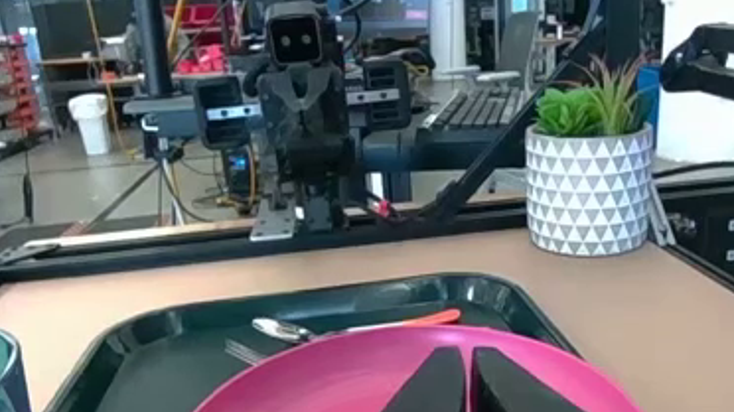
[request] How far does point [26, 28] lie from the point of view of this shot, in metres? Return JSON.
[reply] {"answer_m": 4.784}
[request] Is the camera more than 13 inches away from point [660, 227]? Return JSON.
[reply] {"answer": true}
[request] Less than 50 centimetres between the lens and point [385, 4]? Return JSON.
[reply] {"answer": false}
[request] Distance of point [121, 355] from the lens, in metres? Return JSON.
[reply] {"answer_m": 0.520}
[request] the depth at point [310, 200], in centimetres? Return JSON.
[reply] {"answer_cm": 75.6}
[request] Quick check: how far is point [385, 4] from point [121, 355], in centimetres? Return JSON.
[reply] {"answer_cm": 97.0}
